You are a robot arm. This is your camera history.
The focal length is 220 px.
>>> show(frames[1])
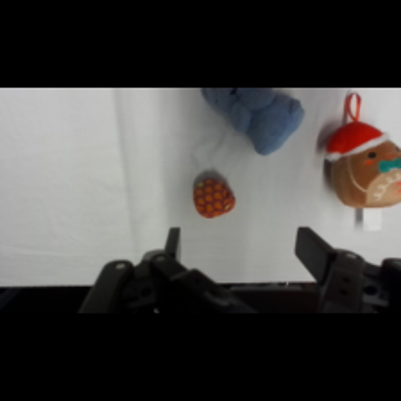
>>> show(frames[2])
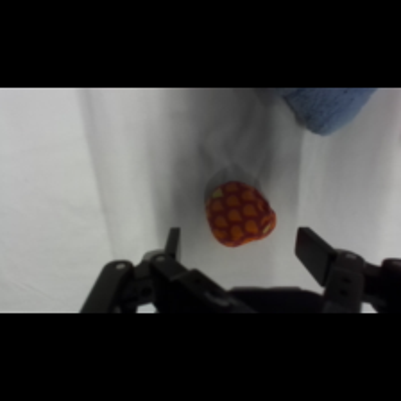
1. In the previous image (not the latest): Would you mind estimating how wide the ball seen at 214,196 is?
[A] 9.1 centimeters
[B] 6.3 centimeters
B
